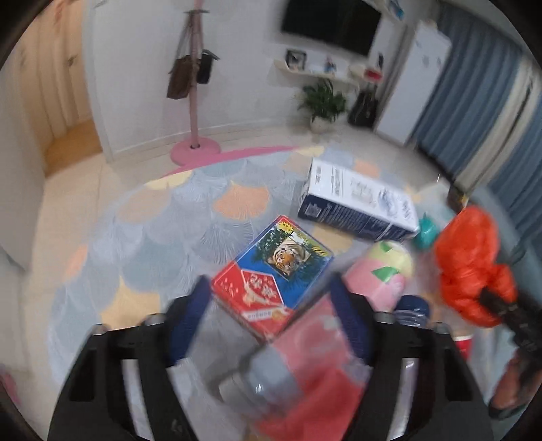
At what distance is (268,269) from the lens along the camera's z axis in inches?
6.14

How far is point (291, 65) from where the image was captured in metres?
1.327

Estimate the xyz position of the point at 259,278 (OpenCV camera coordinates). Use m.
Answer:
(-0.008, 0.039, 0.150)

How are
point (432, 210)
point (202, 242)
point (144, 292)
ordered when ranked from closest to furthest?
1. point (144, 292)
2. point (202, 242)
3. point (432, 210)

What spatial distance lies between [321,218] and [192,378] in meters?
0.181

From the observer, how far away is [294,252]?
0.169 meters

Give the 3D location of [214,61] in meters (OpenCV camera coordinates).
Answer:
(-0.383, -1.122, 1.070)

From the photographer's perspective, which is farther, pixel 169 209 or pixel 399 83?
pixel 399 83

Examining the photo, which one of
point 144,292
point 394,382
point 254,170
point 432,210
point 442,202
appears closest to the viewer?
point 394,382

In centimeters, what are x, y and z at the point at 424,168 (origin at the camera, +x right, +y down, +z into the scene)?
(197.4, -72.6, 206.8)

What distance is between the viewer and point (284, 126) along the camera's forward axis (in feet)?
6.002

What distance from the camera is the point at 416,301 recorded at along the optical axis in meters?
0.128

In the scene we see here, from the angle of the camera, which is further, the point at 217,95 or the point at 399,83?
the point at 399,83

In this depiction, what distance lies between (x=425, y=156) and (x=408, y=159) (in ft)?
1.754

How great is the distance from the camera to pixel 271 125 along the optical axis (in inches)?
69.45

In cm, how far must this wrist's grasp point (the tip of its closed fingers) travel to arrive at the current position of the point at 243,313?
3.2

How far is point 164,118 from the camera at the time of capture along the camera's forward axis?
1.233 meters

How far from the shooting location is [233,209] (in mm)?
198

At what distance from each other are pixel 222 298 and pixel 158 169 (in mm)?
1384

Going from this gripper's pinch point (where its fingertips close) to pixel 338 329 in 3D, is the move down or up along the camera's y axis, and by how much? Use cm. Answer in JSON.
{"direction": "down", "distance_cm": 2.6}

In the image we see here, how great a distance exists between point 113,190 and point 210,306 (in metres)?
1.379

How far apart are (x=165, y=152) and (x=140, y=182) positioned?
1.086ft

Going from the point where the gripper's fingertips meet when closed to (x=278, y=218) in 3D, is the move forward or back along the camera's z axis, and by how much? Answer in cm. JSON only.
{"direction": "forward", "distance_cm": 5.6}

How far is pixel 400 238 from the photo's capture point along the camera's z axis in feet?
0.642

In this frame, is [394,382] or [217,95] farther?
[217,95]

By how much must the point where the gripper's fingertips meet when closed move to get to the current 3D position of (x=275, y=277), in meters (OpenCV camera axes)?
(0.004, 0.004, 0.022)

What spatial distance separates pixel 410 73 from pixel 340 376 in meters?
2.718
